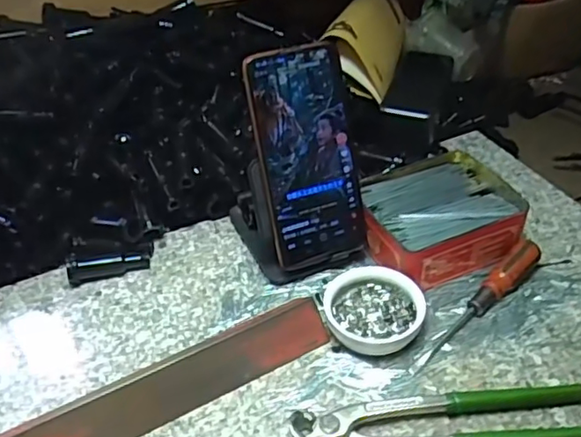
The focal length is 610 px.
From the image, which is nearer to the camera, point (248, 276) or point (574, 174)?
point (248, 276)

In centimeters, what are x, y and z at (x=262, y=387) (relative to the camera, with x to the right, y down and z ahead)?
(-2.0, 11.9, 43.0)

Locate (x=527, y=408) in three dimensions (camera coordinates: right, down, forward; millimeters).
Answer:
(158, 126, 406)

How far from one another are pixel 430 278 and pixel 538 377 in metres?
0.107

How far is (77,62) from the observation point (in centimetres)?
57.9

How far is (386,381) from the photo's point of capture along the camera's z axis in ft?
1.398

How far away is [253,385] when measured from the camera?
1.414 ft

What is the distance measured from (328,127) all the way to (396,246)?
0.352 ft

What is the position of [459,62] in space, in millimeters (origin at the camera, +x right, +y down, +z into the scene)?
(203, -187, 729)

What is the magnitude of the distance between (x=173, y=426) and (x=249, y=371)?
0.063m

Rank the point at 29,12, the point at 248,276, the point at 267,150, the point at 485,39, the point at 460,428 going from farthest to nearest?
the point at 485,39 > the point at 29,12 > the point at 248,276 > the point at 267,150 > the point at 460,428

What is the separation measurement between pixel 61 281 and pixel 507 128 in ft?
1.732

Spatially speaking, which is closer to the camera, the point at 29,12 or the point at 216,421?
the point at 216,421

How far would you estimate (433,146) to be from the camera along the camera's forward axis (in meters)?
0.623

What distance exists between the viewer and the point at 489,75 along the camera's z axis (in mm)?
762

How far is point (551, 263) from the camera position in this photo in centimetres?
51.3

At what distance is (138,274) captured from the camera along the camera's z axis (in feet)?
1.717

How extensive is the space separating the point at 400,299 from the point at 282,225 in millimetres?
108

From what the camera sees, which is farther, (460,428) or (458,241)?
(458,241)

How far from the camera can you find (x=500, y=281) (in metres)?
0.476

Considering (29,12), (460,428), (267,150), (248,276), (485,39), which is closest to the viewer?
(460,428)

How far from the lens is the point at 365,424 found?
1.325 ft

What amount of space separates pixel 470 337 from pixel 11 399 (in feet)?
1.100
